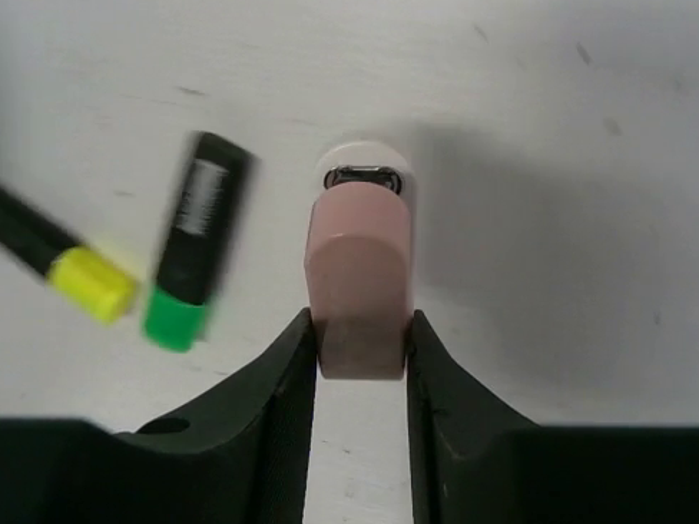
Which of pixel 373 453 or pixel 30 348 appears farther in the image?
pixel 30 348

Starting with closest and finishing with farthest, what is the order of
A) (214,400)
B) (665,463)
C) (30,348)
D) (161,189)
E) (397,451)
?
(665,463) → (214,400) → (161,189) → (397,451) → (30,348)

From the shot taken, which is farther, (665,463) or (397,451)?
(397,451)

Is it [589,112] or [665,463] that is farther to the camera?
[589,112]

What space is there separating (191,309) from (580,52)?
184 millimetres

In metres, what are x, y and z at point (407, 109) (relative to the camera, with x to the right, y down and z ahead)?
(0.020, -0.053, 0.192)

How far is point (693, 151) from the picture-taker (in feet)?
0.550

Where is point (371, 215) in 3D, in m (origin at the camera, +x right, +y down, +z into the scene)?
(0.005, -0.010, 0.125)

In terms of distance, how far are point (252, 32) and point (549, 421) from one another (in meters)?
0.195

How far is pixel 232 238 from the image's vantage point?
0.797 feet

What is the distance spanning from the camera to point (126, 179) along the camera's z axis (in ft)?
0.810

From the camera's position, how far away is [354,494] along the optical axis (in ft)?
0.980

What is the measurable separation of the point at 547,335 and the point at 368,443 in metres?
0.110

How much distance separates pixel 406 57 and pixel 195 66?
0.080 meters

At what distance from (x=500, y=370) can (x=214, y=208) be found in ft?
0.439

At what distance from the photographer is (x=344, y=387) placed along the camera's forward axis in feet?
0.868

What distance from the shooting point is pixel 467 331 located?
22.7 cm

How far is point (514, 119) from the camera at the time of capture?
0.596 feet

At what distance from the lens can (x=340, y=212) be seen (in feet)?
0.416

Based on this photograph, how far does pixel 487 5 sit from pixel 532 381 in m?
0.146

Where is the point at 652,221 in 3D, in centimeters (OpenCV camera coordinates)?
(10.2, -1.4, 18.2)

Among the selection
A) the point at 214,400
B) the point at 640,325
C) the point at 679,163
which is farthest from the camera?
the point at 640,325

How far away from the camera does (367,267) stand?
4.99 inches
